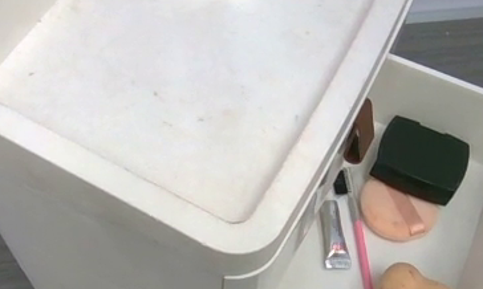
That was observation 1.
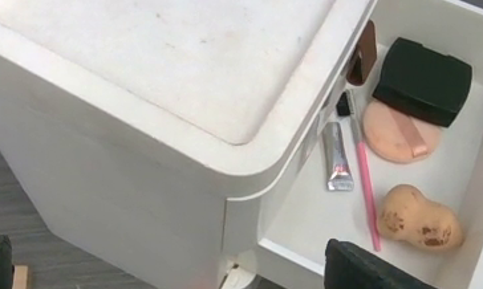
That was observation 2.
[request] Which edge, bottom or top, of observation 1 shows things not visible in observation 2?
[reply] top
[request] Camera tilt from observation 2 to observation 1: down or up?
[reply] up
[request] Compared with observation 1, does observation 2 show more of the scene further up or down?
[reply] down
